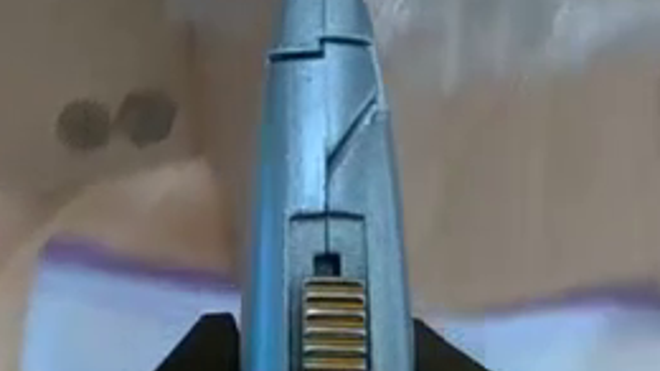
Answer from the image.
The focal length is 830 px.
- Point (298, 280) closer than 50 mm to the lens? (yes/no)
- No.
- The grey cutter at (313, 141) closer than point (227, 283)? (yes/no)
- Yes.
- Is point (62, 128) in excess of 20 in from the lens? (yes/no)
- No.
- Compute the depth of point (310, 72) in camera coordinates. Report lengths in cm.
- 9.2 cm.
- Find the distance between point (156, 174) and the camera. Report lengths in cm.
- 29.1 cm.
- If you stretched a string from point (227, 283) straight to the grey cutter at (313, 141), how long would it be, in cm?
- 22.8 cm.
